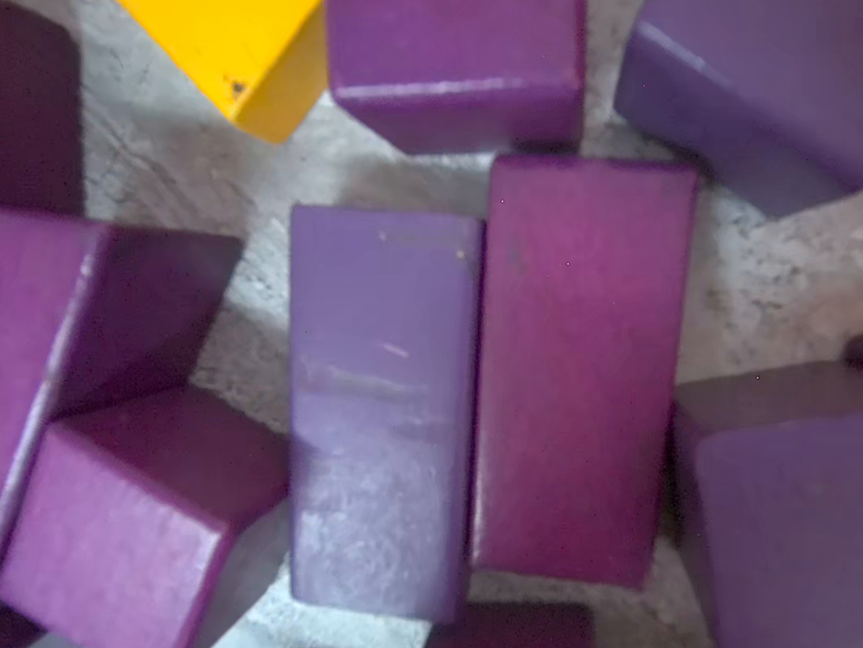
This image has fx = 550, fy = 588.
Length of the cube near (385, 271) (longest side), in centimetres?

6.0 centimetres.

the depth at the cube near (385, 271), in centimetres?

8.0 centimetres.

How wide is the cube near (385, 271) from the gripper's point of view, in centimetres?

2.9 centimetres.

